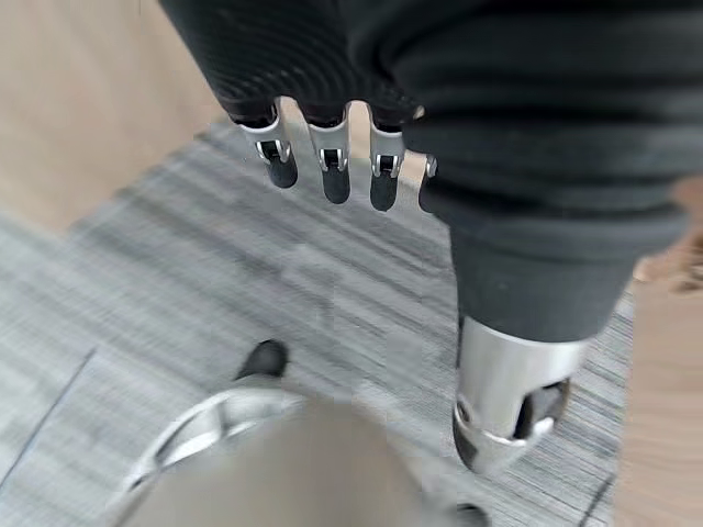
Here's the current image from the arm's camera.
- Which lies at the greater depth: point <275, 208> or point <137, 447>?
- Point <275, 208>.
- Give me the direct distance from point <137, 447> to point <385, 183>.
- 563 millimeters.
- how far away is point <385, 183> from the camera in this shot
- 175 millimeters.
